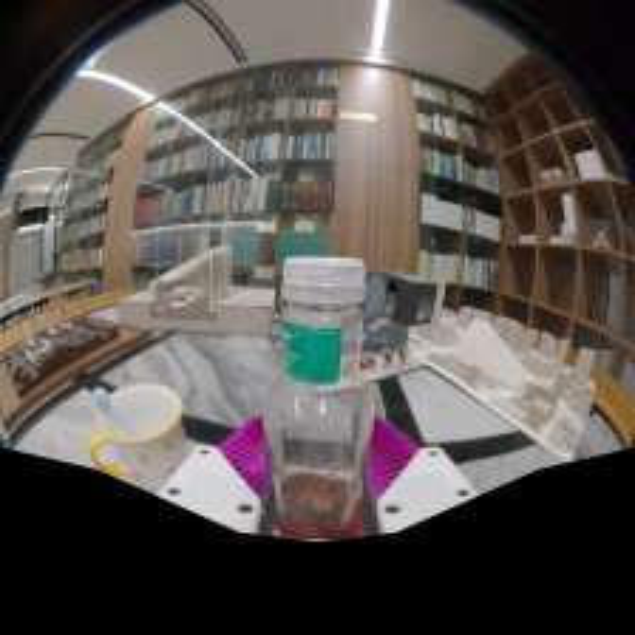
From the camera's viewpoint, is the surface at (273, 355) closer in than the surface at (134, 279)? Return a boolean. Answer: True
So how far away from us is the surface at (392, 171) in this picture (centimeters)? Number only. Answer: 181
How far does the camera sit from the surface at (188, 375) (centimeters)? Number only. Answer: 43
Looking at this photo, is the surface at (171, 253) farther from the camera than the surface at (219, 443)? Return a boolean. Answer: True
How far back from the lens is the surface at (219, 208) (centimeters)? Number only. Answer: 202
